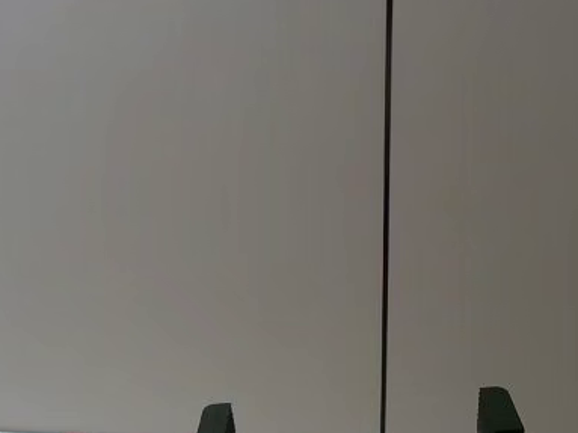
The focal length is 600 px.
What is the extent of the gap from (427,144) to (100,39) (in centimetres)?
24.4

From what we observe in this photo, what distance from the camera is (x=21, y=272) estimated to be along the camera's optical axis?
0.526 metres

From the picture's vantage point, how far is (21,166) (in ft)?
1.602

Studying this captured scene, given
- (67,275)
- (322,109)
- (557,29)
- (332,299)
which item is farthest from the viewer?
(67,275)

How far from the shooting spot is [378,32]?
397 mm

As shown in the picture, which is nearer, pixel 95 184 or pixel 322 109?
pixel 322 109

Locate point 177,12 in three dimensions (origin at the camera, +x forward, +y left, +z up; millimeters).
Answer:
(421, 76, 140)

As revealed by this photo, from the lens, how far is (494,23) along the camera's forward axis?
0.379 meters

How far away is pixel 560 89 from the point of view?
38.4 centimetres

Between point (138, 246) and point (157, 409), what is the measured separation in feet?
0.537

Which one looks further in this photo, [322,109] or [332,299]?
[332,299]

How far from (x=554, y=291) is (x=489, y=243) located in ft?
0.211

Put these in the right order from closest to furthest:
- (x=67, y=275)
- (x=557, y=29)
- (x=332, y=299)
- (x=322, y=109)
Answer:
(x=557, y=29) → (x=322, y=109) → (x=332, y=299) → (x=67, y=275)

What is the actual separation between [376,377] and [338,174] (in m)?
0.180

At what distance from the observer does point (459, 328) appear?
0.461m

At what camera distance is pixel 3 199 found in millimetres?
503

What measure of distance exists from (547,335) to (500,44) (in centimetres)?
22.7

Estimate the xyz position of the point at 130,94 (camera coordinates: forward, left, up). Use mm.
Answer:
(448, 115, 89)

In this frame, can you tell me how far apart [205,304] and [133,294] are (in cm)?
6.3

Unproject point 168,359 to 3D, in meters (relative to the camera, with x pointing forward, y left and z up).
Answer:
(0.529, 0.105, -0.126)

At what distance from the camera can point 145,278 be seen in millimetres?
503

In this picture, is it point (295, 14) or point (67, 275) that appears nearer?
point (295, 14)

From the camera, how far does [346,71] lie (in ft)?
1.348
